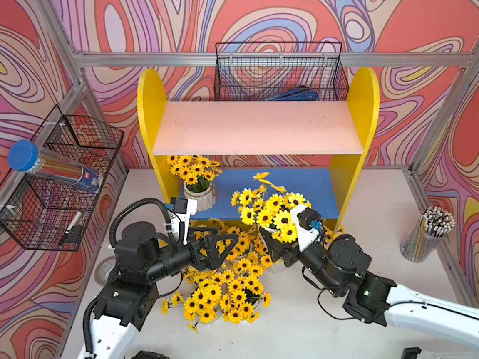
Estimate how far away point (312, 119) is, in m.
0.778
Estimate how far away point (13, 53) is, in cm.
70.3
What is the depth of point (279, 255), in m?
0.605
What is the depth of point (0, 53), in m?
0.666
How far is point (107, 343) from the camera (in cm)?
45.9
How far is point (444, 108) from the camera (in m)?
1.047
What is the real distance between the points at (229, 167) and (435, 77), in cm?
79.4
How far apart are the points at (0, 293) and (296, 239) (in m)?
0.654
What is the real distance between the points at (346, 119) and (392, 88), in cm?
36.0
